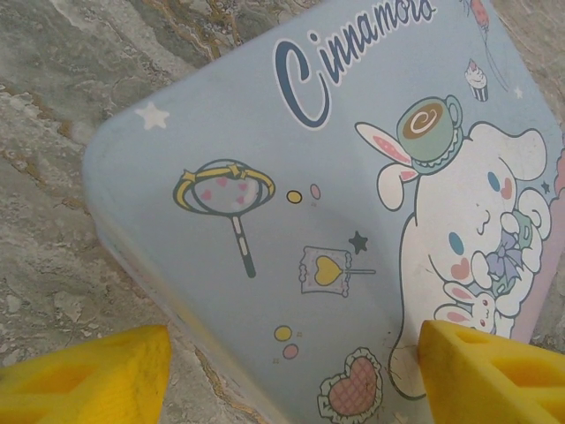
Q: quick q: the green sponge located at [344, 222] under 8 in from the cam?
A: I can't answer that: there isn't a green sponge in the photo.
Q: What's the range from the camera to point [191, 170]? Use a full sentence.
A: From the viewpoint of this photo, point [191, 170] is 2.8 in away.
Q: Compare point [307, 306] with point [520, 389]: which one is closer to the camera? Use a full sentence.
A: Comparing point [307, 306] and point [520, 389], the smaller distance from the camera belongs to point [520, 389].
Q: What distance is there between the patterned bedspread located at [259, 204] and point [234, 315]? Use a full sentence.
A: I don't see the patterned bedspread anywhere in the frame.
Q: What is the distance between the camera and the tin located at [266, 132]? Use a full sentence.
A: From the lens, the tin located at [266, 132] is about 3.2 in away.
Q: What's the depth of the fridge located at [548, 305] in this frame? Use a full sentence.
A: I can't spot any fridge.
